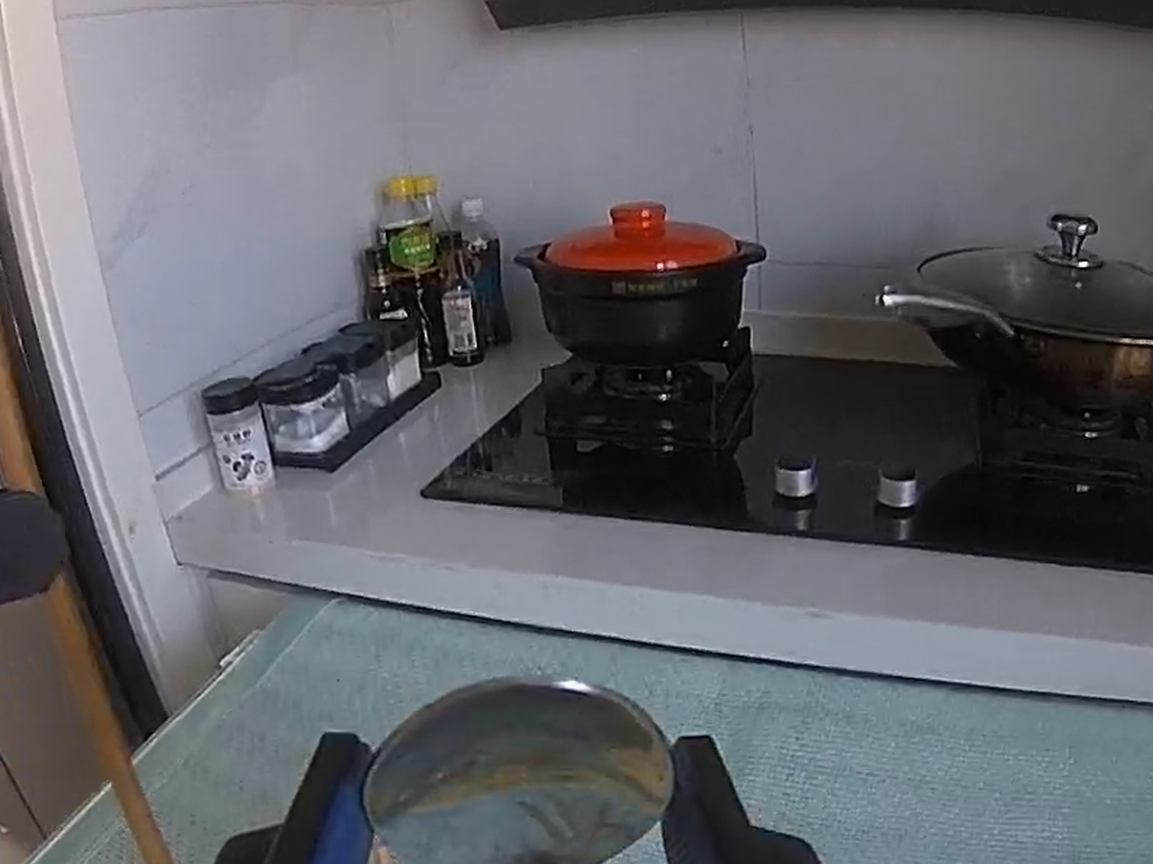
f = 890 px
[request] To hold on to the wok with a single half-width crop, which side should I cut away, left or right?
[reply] left
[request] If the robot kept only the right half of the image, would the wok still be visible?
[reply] yes
